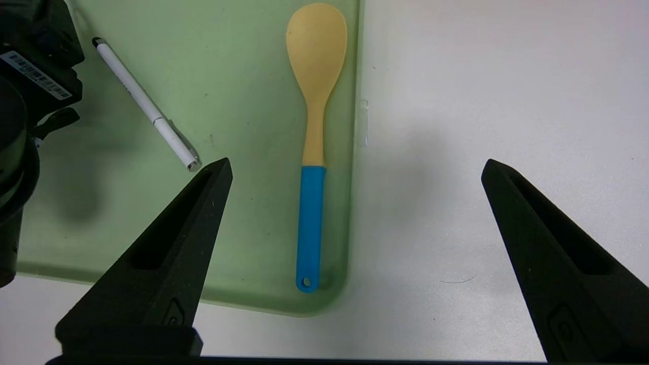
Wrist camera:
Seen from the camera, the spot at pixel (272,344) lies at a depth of 22 centimeters.
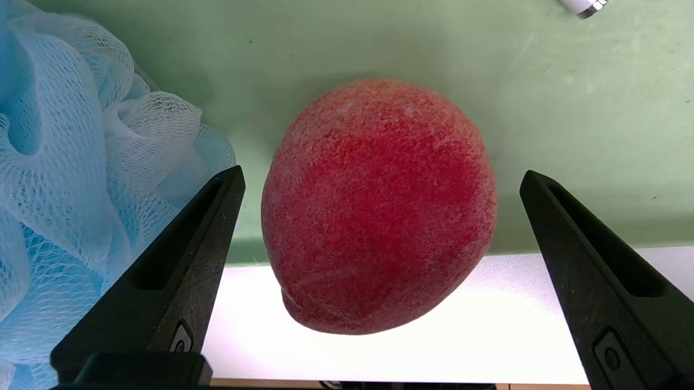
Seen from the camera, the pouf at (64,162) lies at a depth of 8 centimeters.
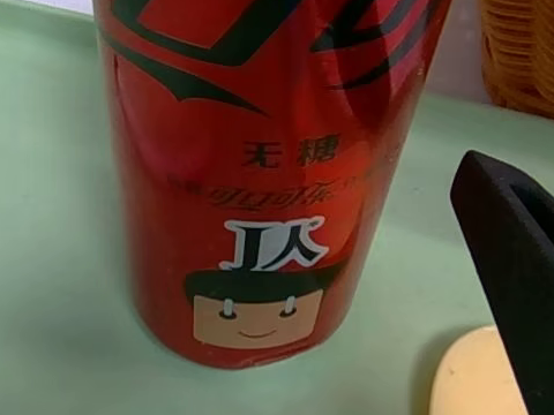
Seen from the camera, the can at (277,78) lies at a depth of 11 centimeters.
